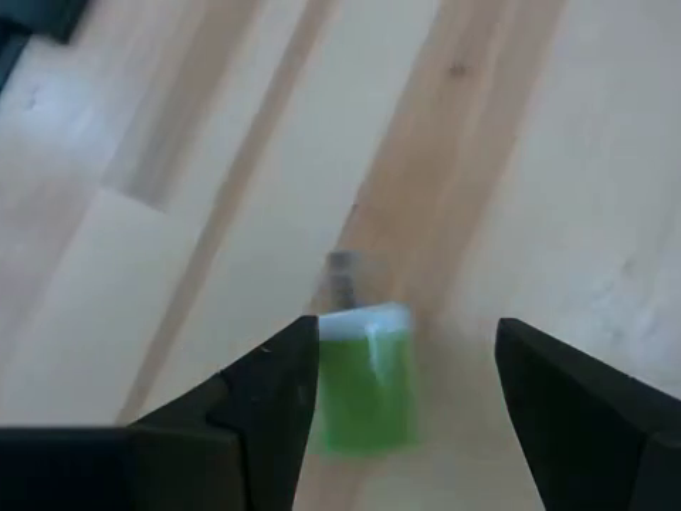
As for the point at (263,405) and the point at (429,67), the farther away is the point at (429,67).
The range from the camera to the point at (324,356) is 11.4 centimetres.
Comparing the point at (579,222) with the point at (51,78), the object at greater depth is the point at (51,78).
